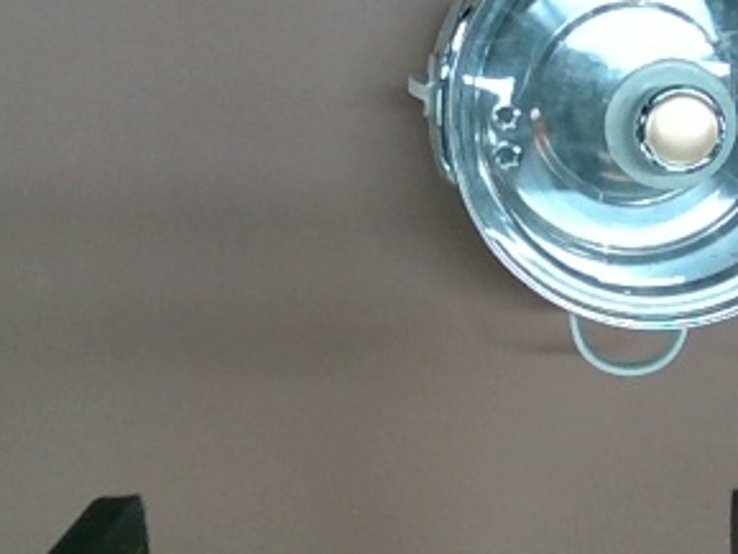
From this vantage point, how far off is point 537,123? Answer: 61.3 cm, roughly.
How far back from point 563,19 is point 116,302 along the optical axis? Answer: Around 12.7 cm deeper.
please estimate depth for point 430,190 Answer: Close to 67.8 cm.
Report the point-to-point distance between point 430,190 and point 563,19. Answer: Approximately 15.2 cm.
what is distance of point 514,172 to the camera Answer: That's 58.4 cm.
